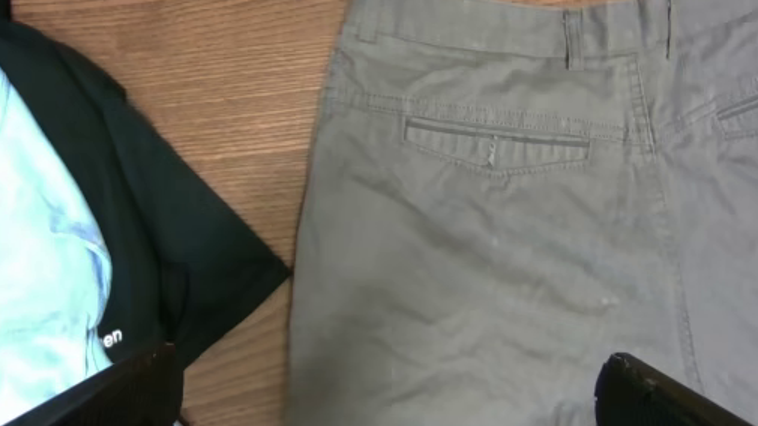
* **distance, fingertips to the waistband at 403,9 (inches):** 12.5
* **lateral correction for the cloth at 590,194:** right
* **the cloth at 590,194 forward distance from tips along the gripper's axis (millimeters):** 253
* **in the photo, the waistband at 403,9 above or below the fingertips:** above
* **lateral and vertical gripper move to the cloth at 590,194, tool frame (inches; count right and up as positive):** 5.7, -3.3
